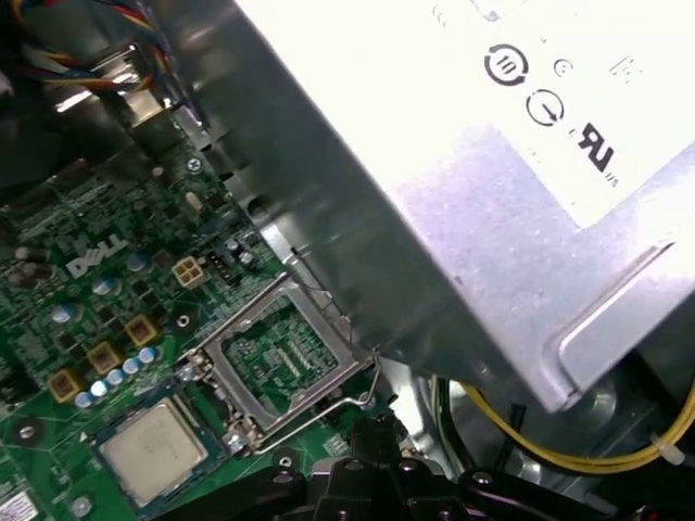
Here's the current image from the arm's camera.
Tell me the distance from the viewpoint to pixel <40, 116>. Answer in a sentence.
It's roughly 12.2 centimetres from the lens.
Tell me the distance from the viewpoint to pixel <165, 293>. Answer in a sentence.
It's roughly 18.9 centimetres from the lens.
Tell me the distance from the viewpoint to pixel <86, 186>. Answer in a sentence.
It's roughly 19.3 centimetres from the lens.
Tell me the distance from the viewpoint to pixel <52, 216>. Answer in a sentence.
It's roughly 18.9 centimetres from the lens.
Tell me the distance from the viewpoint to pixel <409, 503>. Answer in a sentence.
It's roughly 9.3 centimetres from the lens.
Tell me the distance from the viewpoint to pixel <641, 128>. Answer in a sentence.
It's roughly 6.2 centimetres from the lens.
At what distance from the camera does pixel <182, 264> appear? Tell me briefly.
Somewhere near 18.0 centimetres.
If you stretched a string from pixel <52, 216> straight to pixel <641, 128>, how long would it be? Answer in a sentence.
I get 21.5 centimetres.
